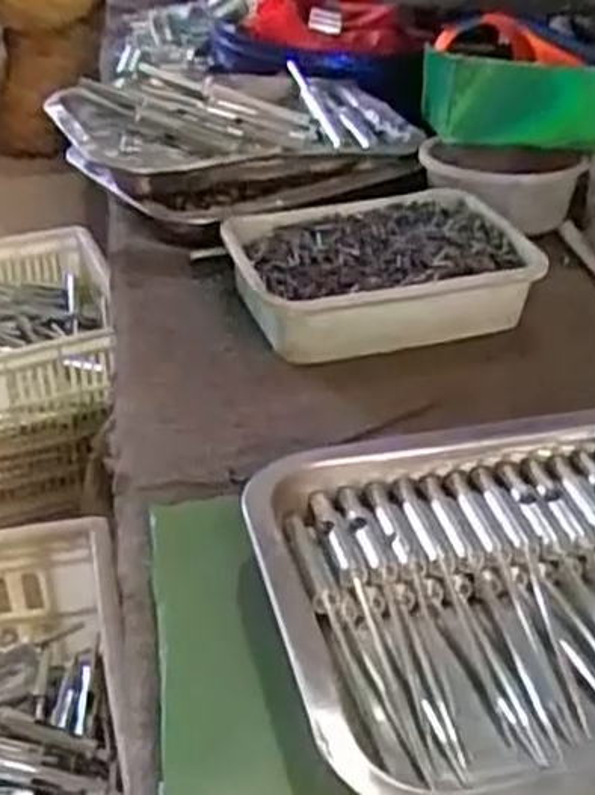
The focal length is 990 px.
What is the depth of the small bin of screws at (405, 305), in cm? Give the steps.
Endpoints: (240, 295), (545, 253)
Actual size ≈ 19.3 cm
Size in pixels = √((545 - 240)² + (295 - 253)²) = 308 px
Depth = focal length · actual size / size in pixels = 990 · 19.3 / 308 = 62.0 cm
